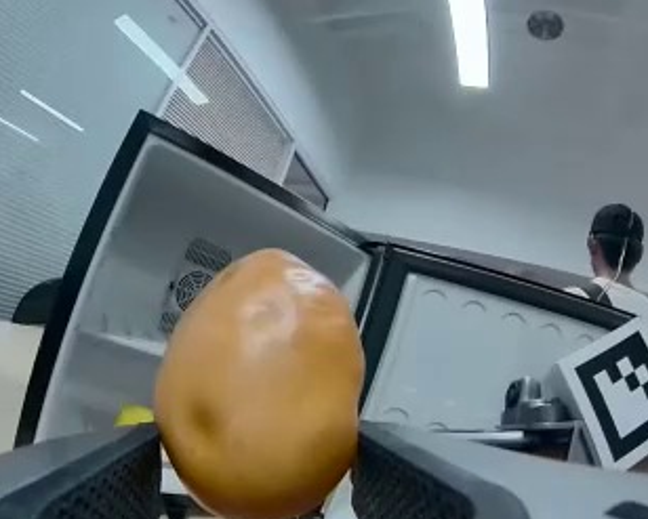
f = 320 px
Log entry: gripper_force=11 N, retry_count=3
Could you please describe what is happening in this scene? A gripper is holding a smooth, orange-brown rounded item in front of an open, dark-edged compartment that looks like a small fridge. A person with dark hair is in the background on the right, facing away. A white panel with a black and white square pattern is also visible on the right.
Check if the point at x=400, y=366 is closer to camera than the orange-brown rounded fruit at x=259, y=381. No.
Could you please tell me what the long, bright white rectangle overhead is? A ceiling light
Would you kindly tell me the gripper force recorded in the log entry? 11 N
